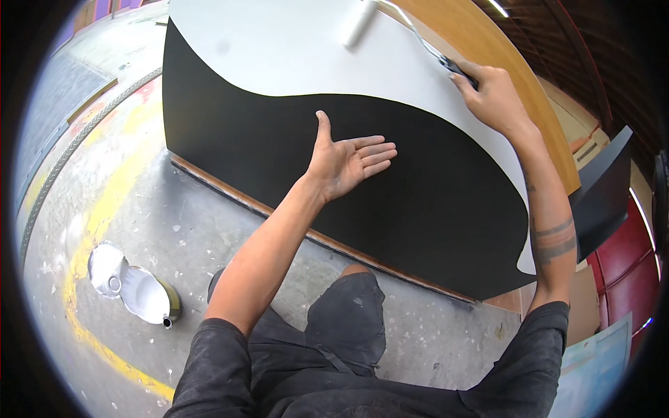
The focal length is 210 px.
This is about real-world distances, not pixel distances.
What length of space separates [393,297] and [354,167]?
82.4 centimetres

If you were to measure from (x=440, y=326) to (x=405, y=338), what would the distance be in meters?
0.313

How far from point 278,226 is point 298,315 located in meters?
0.576

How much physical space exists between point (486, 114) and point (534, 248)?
0.698 feet

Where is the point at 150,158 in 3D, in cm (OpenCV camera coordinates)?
(-87.9, -21.8, 65.6)

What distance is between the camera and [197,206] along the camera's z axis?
71.6cm

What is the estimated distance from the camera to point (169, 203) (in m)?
0.648

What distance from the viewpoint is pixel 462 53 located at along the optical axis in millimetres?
269

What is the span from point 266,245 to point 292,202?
77 millimetres

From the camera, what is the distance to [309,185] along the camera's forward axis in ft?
1.081

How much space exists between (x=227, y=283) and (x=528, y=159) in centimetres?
44.4

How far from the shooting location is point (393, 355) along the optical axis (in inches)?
31.65

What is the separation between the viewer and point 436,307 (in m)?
1.063

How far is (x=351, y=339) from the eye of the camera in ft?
1.609

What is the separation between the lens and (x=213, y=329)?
0.208 m

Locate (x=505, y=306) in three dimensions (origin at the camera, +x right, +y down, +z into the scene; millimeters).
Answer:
(1603, 988, 1482)

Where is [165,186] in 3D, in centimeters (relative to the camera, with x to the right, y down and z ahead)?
(-73.8, -8.0, 66.1)

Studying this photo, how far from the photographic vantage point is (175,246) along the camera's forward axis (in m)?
0.601
